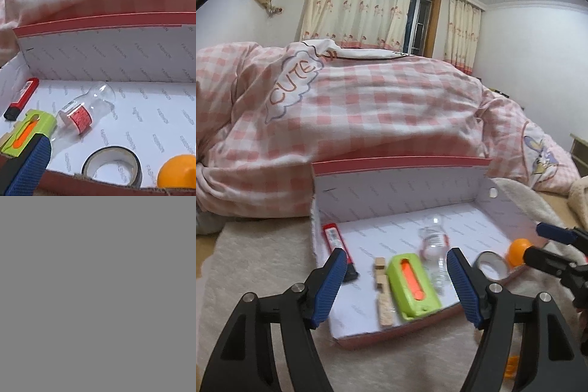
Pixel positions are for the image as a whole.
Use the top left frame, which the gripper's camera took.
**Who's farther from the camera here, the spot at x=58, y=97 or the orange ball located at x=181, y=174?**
The spot at x=58, y=97 is more distant.

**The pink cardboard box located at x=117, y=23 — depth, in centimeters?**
Maybe 23.2 cm.

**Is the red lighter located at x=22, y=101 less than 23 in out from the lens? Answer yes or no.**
Yes.

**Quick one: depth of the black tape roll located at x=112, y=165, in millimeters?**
Roughly 190 mm from the viewpoint.

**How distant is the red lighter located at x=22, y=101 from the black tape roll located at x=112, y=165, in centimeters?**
About 16.2 cm.

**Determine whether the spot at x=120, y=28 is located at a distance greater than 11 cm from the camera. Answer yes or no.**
Yes.

